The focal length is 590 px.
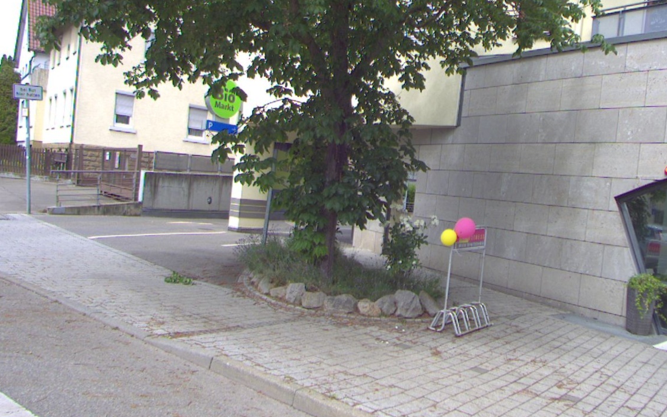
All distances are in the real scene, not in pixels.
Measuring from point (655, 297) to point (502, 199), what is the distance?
11.3 ft

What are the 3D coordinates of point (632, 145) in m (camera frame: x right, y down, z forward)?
(4.51, -0.91, 8.42)

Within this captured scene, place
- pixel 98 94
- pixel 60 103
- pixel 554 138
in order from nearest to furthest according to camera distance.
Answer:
pixel 554 138
pixel 98 94
pixel 60 103

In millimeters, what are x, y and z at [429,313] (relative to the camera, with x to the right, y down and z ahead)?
(1293, 1352, 7734)

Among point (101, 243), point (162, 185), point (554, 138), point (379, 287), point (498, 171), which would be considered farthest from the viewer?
point (162, 185)

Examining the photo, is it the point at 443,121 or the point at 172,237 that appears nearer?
the point at 443,121

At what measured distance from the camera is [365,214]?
25.2ft

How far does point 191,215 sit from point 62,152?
33.1 feet

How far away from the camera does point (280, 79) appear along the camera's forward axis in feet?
28.1

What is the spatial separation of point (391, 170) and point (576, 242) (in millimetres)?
3656

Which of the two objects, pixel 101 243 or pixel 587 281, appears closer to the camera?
pixel 587 281

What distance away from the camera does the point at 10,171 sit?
26.5m

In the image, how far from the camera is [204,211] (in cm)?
2005

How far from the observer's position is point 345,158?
27.8 ft

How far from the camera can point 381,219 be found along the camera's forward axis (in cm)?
747

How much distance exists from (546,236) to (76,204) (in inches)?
538

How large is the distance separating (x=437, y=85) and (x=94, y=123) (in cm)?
1942

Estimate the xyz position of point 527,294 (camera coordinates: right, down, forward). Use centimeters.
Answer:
(337, 144, 986)

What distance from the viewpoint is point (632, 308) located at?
792 cm

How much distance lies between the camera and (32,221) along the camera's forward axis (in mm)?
13542

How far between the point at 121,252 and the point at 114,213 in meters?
6.16

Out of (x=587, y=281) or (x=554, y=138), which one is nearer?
(x=587, y=281)

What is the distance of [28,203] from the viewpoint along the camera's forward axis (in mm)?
16970
